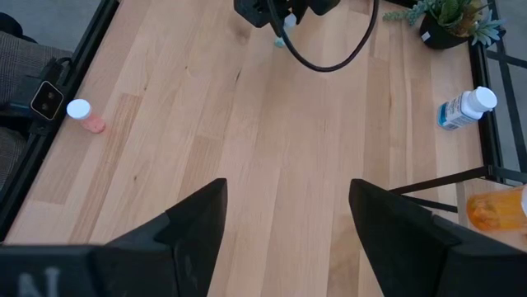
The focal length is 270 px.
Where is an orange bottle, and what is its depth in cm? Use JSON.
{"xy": [496, 209], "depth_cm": 26.7}
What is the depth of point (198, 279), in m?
0.075
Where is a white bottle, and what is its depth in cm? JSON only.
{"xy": [459, 111], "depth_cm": 46.2}
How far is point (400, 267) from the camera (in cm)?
7.3
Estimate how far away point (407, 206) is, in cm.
7.8
